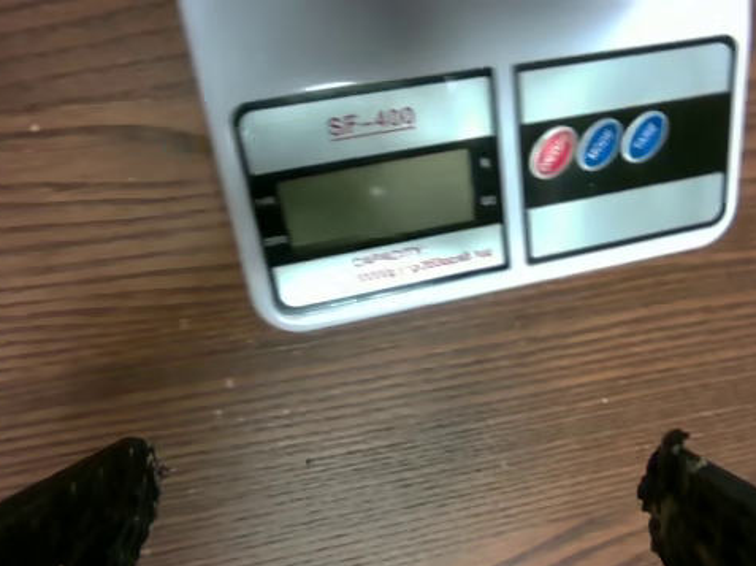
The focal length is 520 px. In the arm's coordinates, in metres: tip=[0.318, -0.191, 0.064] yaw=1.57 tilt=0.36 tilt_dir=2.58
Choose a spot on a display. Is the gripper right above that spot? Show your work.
Display: pixel (404, 197)
Spot straight below the gripper: (362, 356)
Error right in the picture ≈ 0.010 m
Error up in the picture ≈ 0.050 m
Picture right, in the arm's axes = (cos(yaw), sin(yaw)) = (cos(1.57), sin(1.57)) = (0.001, 1.000)
Picture up, in the arm's axes = (-sin(yaw), cos(yaw)) = (-1.000, 0.001)
Move = error right × picture right + error up × picture up = 0.010 × (0.001, 1.000) + 0.050 × (-1.000, 0.001) = (-0.050, 0.010) m
Target = tip + move = (0.318, -0.191) + (-0.050, 0.010) = (0.268, -0.181) m
Distance to move = √((-0.050)² + 0.010²) = 0.051 m
Lined up (within 0.02 m)? 0.051 ≥ 0.02, so no
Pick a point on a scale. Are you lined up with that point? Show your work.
Scale: pixel (476, 148)
Spot straight below the gripper: (362, 356)
Error right in the picture ≈ 0.029 m
Error up in the picture ≈ 0.064 m
Picture right, in the arm's axes = (cos(yaw), sin(yaw)) = (cos(1.57), sin(1.57)) = (0.001, 1.000)
Picture up, in the arm's axes = (-sin(yaw), cos(yaw)) = (-1.000, 0.001)
Move = error right × picture right + error up × picture up = 0.029 × (0.001, 1.000) + 0.064 × (-1.000, 0.001) = (-0.064, 0.029) m
Target = tip + move = (0.318, -0.191) + (-0.064, 0.029) = (0.254, -0.162) m
Distance to move = √((-0.064)² + 0.029²) = 0.070 m
Lined up (within 0.02 m)? 0.070 ≥ 0.02, so no
